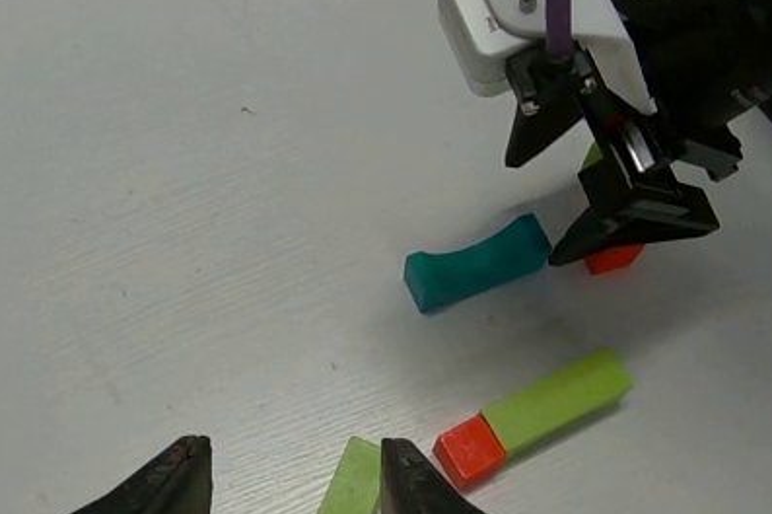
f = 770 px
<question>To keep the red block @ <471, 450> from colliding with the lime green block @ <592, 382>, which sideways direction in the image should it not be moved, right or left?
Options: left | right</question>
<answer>right</answer>
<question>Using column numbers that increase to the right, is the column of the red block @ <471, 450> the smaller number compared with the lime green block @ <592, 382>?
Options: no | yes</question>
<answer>yes</answer>
